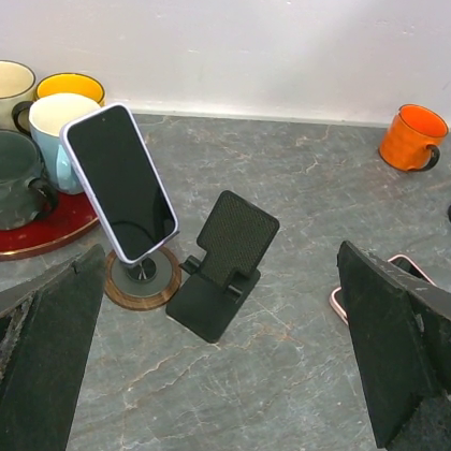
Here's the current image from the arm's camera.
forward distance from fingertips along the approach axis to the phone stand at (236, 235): 16 centimetres
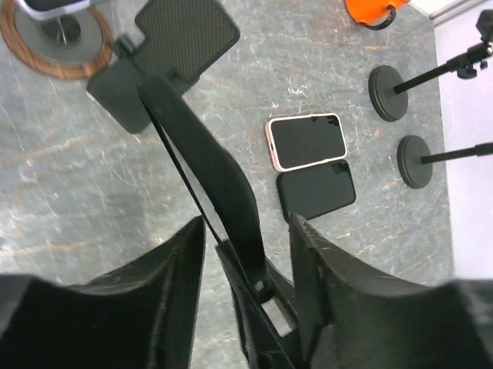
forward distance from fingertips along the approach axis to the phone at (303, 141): 25 centimetres
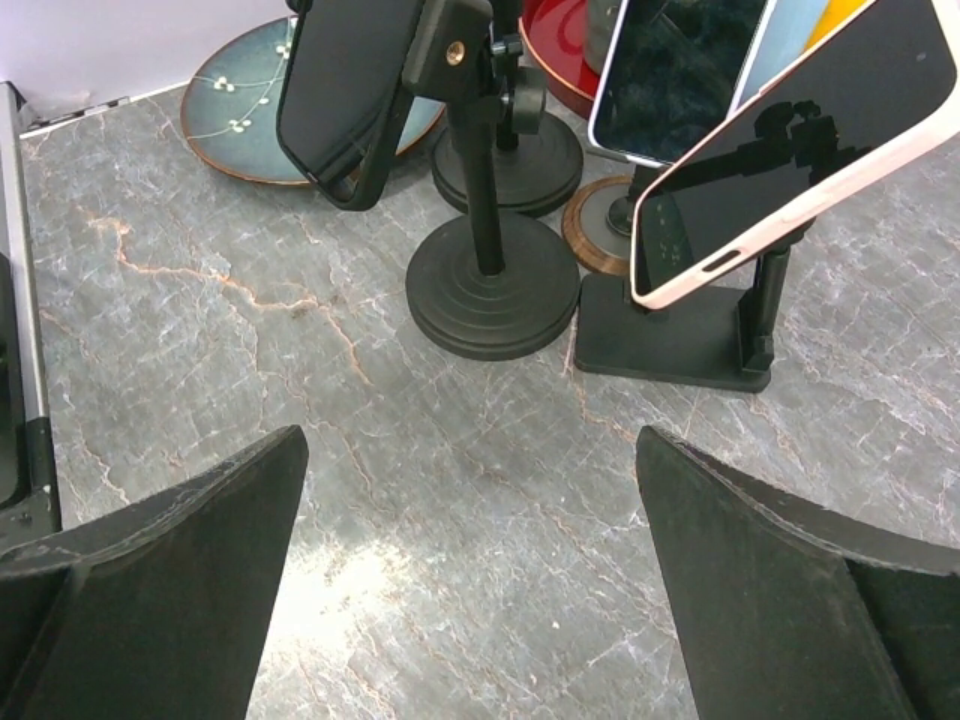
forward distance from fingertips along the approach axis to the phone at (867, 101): 12 centimetres
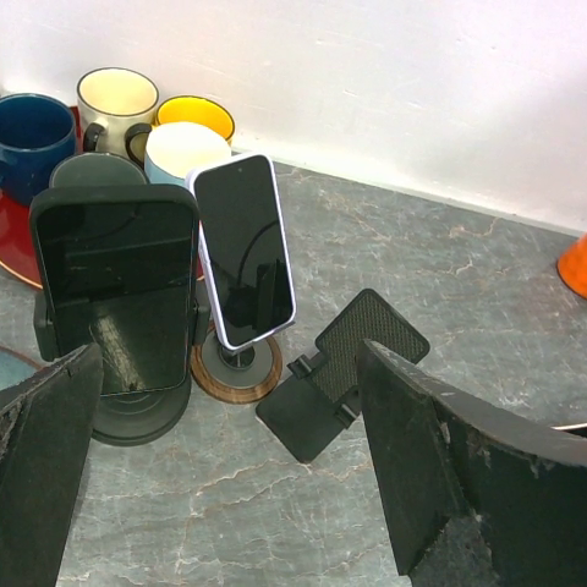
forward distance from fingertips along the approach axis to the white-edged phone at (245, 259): 18 centimetres
